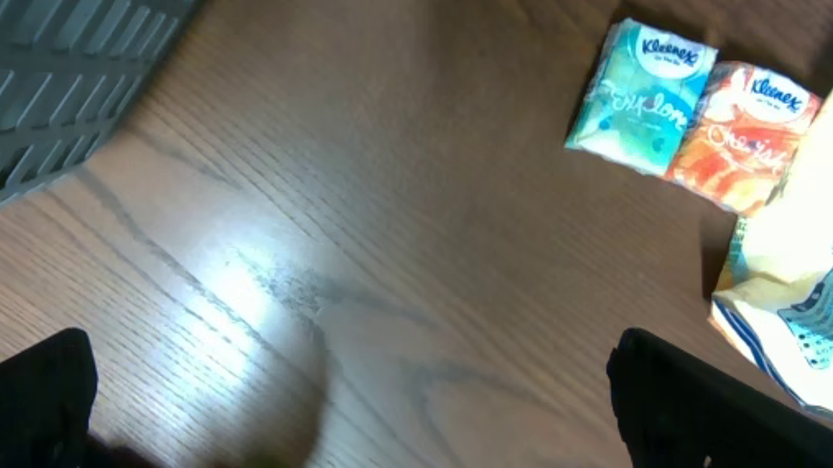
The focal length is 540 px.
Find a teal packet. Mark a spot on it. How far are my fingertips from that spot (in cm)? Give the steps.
Where the fingertips would meet: pixel (341, 362), depth ~ 9.5 cm
Teal packet: pixel (656, 66), depth ~ 28.1 cm
Forward = object depth - fingertip depth = 28.1 - 9.5 = 18.6 cm
Right of the fingertips ~ 16.6 cm
Down from the fingertips ~ -9.1 cm
Straight-line distance = sqrt(forward**2 + right**2 + down**2) = sqrt(18.6**2 + 16.6**2 + (-9.1)**2) = 26.5 cm
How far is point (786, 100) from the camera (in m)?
0.279
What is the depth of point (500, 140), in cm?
31.9
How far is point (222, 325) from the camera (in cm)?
33.9
